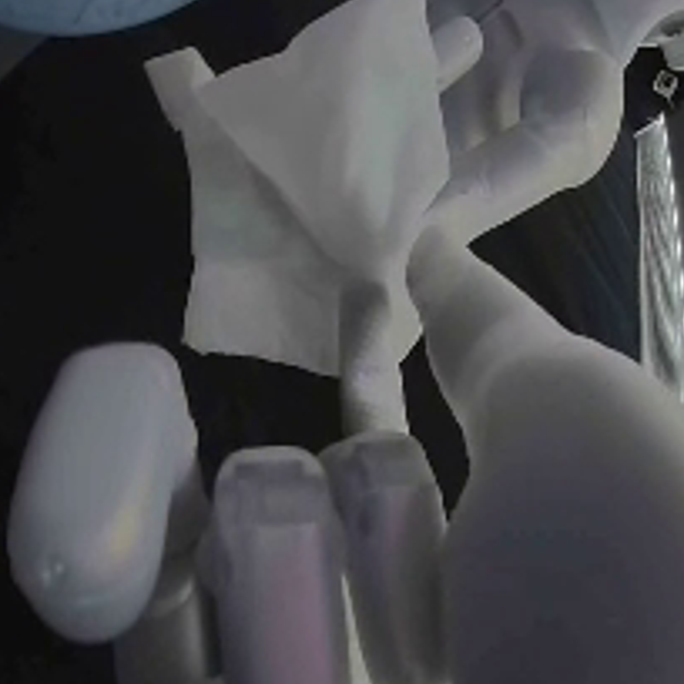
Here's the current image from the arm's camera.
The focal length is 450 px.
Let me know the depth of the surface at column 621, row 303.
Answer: 4.7 feet
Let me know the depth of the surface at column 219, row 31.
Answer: 2.4 feet
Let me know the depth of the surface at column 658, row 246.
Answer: 5.3 feet
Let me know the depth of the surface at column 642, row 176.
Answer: 6.2 feet
